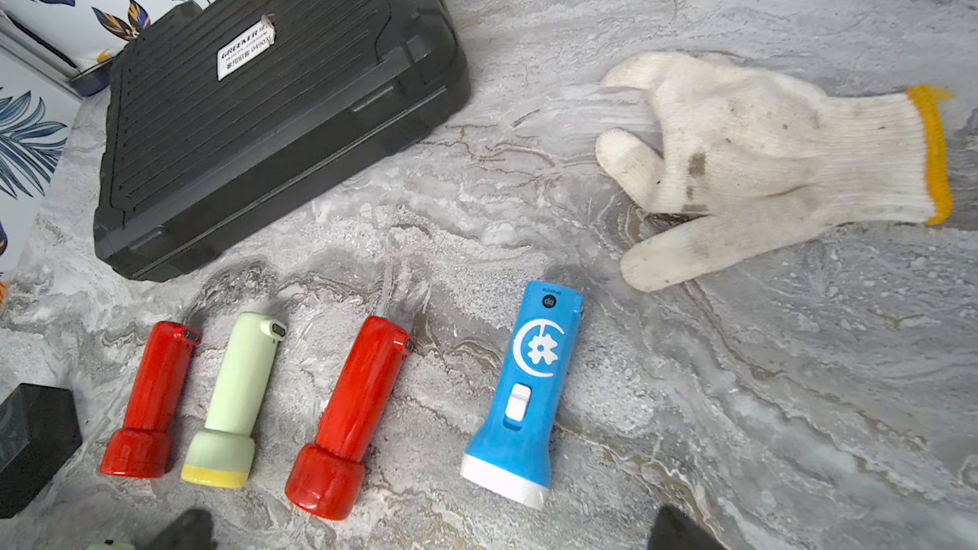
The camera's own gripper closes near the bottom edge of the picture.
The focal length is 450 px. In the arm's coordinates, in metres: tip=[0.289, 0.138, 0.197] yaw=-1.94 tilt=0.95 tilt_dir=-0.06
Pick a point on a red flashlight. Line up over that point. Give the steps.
Red flashlight: pixel (323, 486)
Spot straight below the gripper: (564, 512)
Error right in the image: about -0.140 m
Error up in the image: about 0.011 m
Image right, in the arm's axes = (cos(yaw), sin(yaw)) = (cos(-1.94), sin(-1.94)) = (-0.361, -0.933)
Image up, in the arm's axes = (-sin(yaw), cos(yaw)) = (0.933, -0.361)
Move = error right * image right + error up * image up = -0.140 * (-0.361, -0.933) + 0.011 * (0.933, -0.361) = (0.061, 0.127) m
Target = tip + move = (0.289, 0.138) + (0.061, 0.127) = (0.350, 0.265) m
Distance to move = sqrt(0.061^2 + 0.127^2) = 0.141 m
Already lined up (within 0.02 m)? 0.141 >= 0.02, so no
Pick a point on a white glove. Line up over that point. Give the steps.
White glove: pixel (780, 160)
Spot straight below the gripper: (564, 512)
Error right in the image: about 0.141 m
Error up in the image: about 0.171 m
Image right, in the arm's axes = (cos(yaw), sin(yaw)) = (cos(-1.94), sin(-1.94)) = (-0.361, -0.933)
Image up, in the arm's axes = (-sin(yaw), cos(yaw)) = (0.933, -0.361)
Move = error right * image right + error up * image up = 0.141 * (-0.361, -0.933) + 0.171 * (0.933, -0.361) = (0.109, -0.193) m
Target = tip + move = (0.289, 0.138) + (0.109, -0.193) = (0.398, -0.055) m
Distance to move = sqrt(0.109^2 + (-0.193)^2) = 0.222 m
Already lined up (within 0.02 m)? 0.222 >= 0.02, so no
